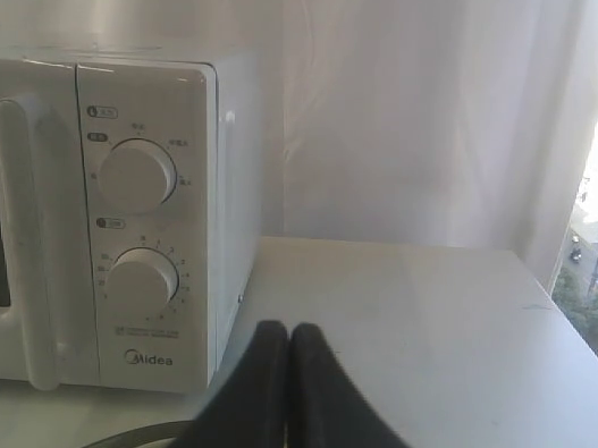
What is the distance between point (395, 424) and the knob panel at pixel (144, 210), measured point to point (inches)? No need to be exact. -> 8 inches
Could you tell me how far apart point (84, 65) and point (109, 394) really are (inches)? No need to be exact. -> 9 inches
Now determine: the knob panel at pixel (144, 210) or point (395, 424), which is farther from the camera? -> Point (395, 424)
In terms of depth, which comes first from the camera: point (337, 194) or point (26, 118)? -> Point (26, 118)
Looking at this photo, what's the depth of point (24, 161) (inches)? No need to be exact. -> 12 inches
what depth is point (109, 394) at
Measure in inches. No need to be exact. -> 16 inches
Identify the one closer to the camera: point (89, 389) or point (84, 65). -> Point (84, 65)
